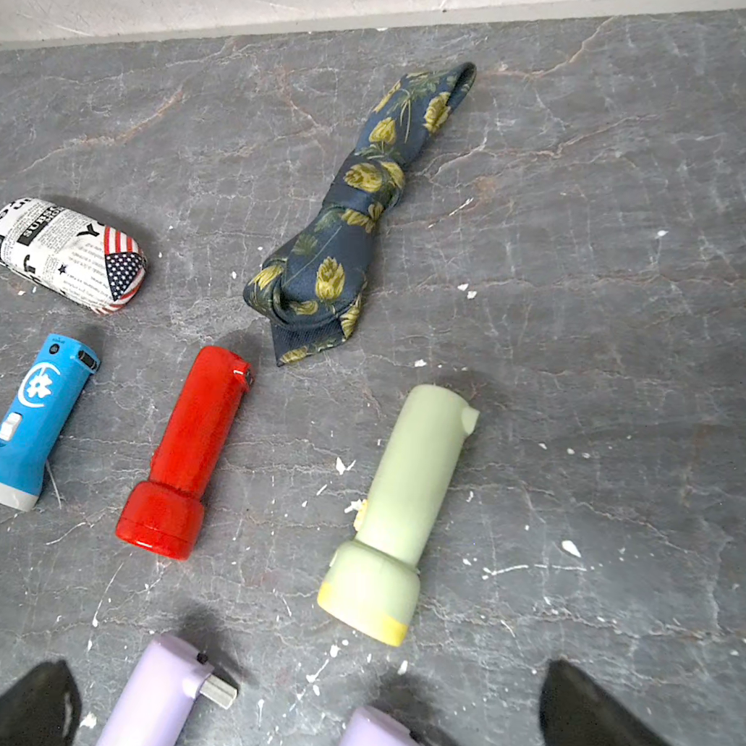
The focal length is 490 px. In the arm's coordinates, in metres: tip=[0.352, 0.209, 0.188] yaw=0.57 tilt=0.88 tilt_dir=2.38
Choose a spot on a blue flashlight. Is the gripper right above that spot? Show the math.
Blue flashlight: pixel (2, 474)
Where the gripper would land: (407, 645)
Gap right in the picture: about -0.247 m
Gap up in the picture: about 0.088 m
Picture right, in the arm's axes = (cos(yaw), sin(yaw)) = (cos(0.57), sin(0.57)) = (0.842, 0.540)
Picture up, in the arm's axes = (-sin(yaw), cos(yaw)) = (-0.540, 0.842)
Move = gap right * picture right + gap up * picture up = -0.247 * (0.842, 0.540) + 0.088 * (-0.540, 0.842) = (-0.255, -0.059) m
Target = tip + move = (0.352, 0.209) + (-0.255, -0.059) = (0.097, 0.150) m
Length of the move = sqrt((-0.255)^2 + (-0.059)^2) = 0.262 m
Lined up (within 0.02 m)? 0.262 >= 0.02, so no
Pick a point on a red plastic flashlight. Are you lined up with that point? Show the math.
Red plastic flashlight: pixel (161, 516)
Where the gripper would land: (407, 645)
Gap right in the picture: about -0.127 m
Gap up in the picture: about 0.059 m
Picture right, in the arm's axes = (cos(yaw), sin(yaw)) = (cos(0.57), sin(0.57)) = (0.842, 0.540)
Picture up, in the arm's axes = (-sin(yaw), cos(yaw)) = (-0.540, 0.842)
Move = gap right * picture right + gap up * picture up = -0.127 * (0.842, 0.540) + 0.059 * (-0.540, 0.842) = (-0.139, -0.019) m
Target = tip + move = (0.352, 0.209) + (-0.139, -0.019) = (0.213, 0.190) m
Length of the move = sqrt((-0.139)^2 + (-0.019)^2) = 0.140 m
Lined up (within 0.02 m)? 0.140 >= 0.02, so no
